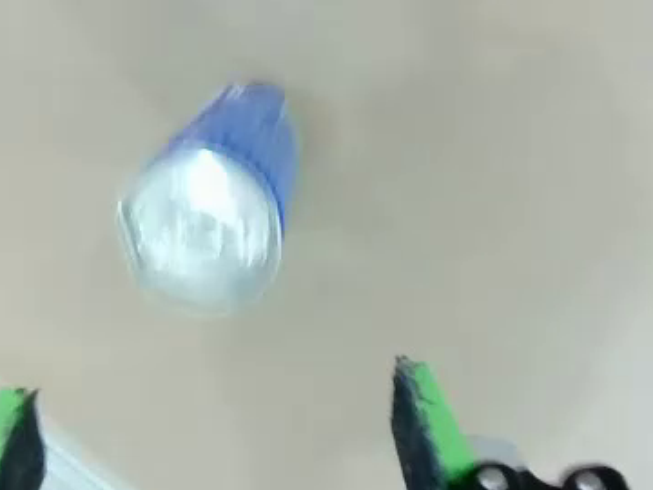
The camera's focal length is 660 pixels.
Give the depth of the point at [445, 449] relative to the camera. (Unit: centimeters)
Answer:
Roughly 11.8 centimeters from the viewpoint.
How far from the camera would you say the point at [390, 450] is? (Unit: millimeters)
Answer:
The camera is 404 millimeters from the point at [390, 450].
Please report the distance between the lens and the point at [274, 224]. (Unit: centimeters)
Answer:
Close to 20.2 centimeters.
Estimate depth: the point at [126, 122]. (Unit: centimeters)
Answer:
The depth is 32.1 centimeters.
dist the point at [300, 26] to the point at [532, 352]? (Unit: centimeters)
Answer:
About 22.4 centimeters apart.
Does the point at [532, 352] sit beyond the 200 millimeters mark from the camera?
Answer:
yep
